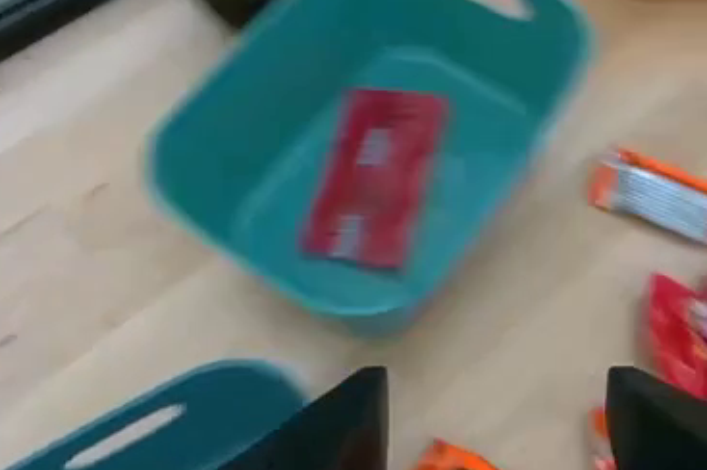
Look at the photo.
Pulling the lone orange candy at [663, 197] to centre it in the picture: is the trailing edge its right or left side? right
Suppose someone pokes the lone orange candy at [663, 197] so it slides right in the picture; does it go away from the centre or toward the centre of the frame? away from the centre
